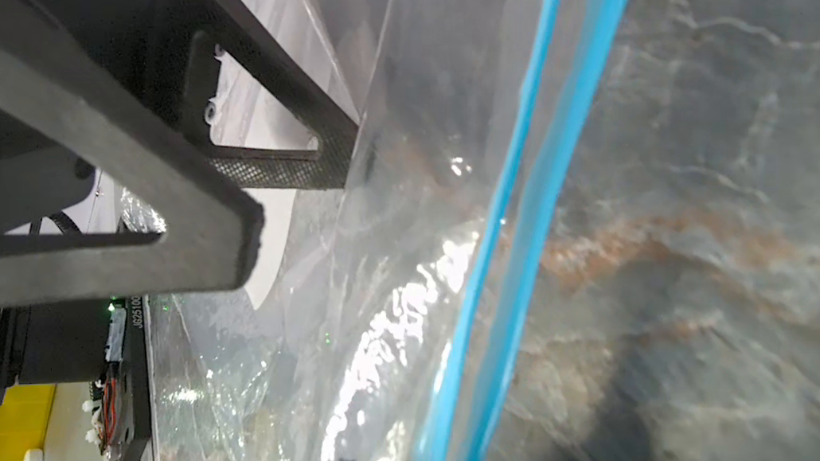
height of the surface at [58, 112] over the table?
It's 0.078 m up.
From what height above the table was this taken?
The camera is at 0.082 m.
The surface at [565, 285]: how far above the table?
It's 0.000 m up.
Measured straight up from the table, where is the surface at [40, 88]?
It's 0.080 m up.
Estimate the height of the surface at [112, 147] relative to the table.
It's 0.069 m up.
